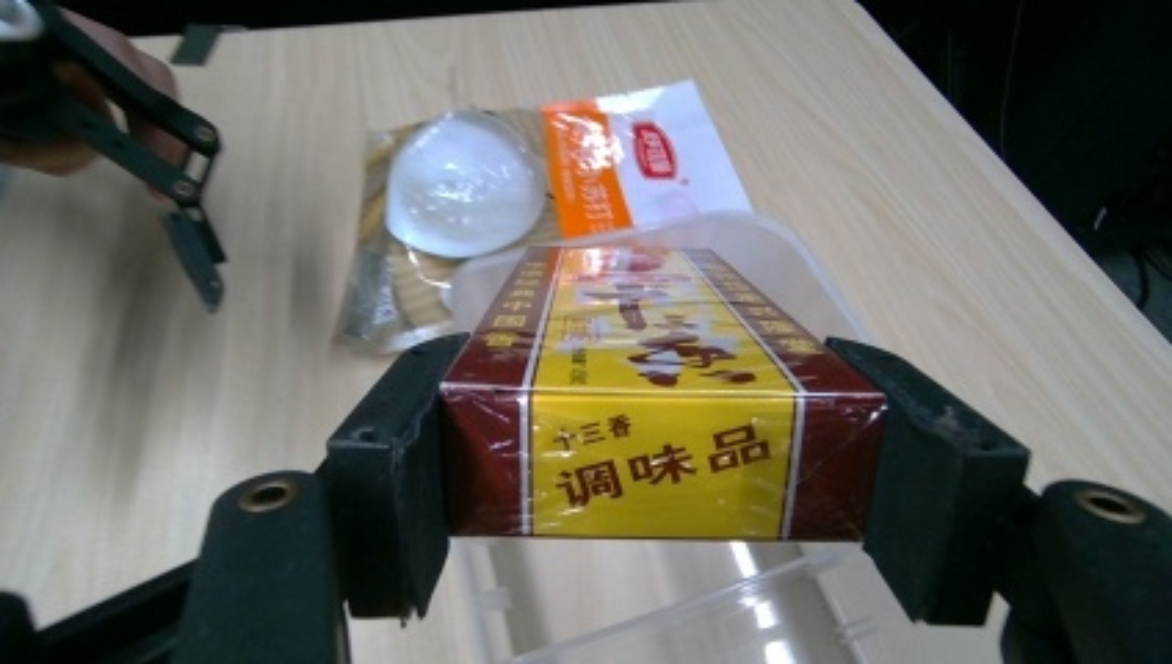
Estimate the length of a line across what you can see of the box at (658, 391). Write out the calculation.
True size: about 5.4 cm
Edges: (443, 387), (880, 397)
Size in pixels = sqrt((880 - 443)^2 + (397 - 387)^2) = 437 px
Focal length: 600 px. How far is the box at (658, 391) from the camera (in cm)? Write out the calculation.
Distance = focal length * true size / size in pixels = 600 * 5.4 / 437 = 7.4 cm
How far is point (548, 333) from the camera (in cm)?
9.5
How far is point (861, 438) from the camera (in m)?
0.075
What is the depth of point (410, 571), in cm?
6.8
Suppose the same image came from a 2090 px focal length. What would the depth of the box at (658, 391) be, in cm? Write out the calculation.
Distance = focal length * true size / size in pixels = 2090 * 5.4 / 437 = 25.8 cm
